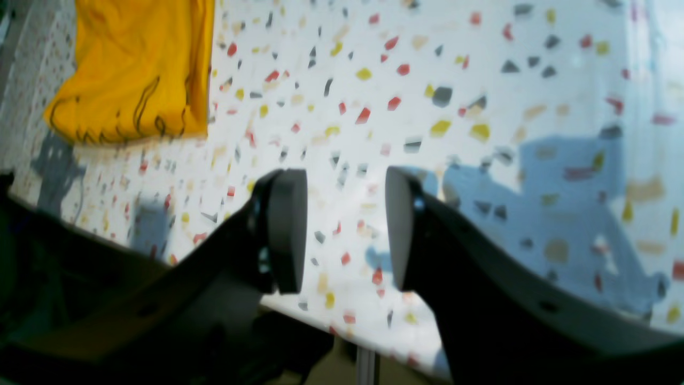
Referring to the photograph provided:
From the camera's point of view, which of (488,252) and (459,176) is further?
(459,176)

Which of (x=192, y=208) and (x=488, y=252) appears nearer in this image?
(x=488, y=252)

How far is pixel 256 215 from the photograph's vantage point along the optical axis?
82 millimetres

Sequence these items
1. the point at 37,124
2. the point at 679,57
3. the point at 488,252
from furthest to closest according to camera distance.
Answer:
the point at 37,124
the point at 679,57
the point at 488,252

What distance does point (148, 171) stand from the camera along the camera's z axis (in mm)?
328

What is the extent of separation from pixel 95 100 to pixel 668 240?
0.504m

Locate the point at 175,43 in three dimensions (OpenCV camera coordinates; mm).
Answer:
(-172, -152, 297)

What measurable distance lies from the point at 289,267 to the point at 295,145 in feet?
0.562

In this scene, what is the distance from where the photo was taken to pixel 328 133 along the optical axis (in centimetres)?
23.4

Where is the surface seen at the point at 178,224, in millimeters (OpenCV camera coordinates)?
(-171, 33, 302)

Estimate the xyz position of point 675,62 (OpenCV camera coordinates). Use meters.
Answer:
(0.171, -0.067, 0.147)

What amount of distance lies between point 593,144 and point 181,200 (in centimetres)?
33.9

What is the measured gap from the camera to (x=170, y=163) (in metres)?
0.314

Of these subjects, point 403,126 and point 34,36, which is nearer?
point 403,126

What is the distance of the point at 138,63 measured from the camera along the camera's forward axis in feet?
1.050

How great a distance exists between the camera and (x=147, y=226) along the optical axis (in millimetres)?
322

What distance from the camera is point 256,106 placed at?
26.9 centimetres

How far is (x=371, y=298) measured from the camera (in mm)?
217

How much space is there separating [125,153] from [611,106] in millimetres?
447

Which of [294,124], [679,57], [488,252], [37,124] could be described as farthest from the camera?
[37,124]

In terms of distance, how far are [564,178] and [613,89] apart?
0.054 m

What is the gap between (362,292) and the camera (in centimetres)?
22.0

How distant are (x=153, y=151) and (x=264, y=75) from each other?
163 mm
